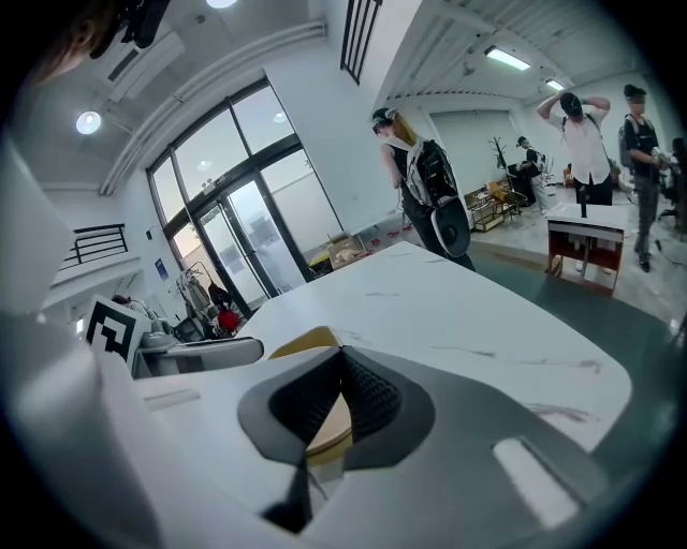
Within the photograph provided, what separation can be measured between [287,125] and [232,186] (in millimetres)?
1470

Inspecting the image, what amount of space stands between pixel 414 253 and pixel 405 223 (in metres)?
1.91

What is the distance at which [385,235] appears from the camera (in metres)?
2.21

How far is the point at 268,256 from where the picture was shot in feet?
9.40

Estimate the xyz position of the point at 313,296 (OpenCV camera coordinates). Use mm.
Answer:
(-100, 86, 534)

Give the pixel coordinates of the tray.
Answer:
(305, 345)

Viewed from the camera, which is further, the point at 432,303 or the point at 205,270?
the point at 205,270

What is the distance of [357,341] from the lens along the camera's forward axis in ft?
0.83

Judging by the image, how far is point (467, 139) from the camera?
2249mm

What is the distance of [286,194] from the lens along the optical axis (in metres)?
2.60

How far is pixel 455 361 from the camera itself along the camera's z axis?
144 millimetres

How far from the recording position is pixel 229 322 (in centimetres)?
259.4

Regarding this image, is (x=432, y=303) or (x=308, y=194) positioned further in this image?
(x=308, y=194)

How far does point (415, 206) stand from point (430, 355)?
1.15m

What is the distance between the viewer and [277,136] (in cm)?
227.9

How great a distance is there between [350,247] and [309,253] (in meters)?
1.01

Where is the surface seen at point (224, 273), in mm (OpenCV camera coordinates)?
(-2399, 64, 2854)

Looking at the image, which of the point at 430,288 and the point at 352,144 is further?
the point at 352,144
